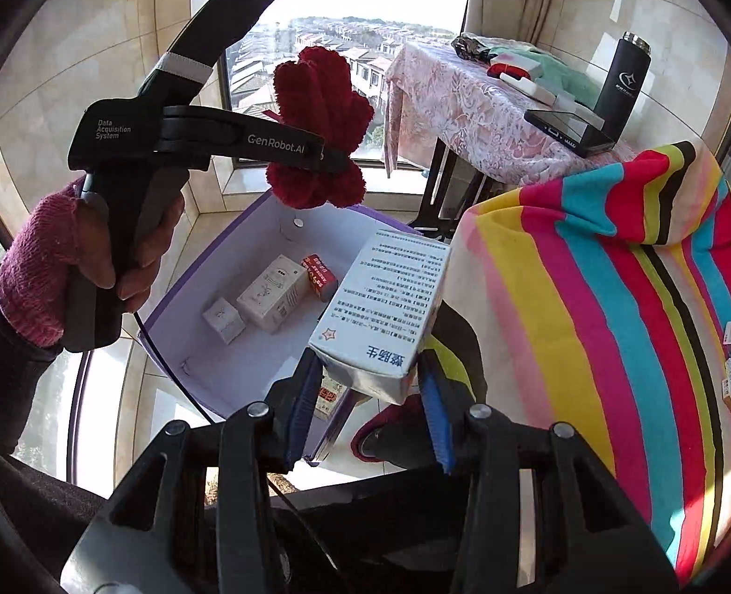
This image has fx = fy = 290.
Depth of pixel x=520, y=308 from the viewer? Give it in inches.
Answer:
Maybe 6.6 inches.
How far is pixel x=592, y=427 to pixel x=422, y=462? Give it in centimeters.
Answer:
Close to 37.1 centimeters.
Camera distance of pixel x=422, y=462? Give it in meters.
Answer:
About 0.427 meters.
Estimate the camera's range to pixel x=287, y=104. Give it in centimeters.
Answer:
It's 14.8 centimeters away.
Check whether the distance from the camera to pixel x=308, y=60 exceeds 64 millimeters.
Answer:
yes
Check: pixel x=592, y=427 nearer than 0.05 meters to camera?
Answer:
no
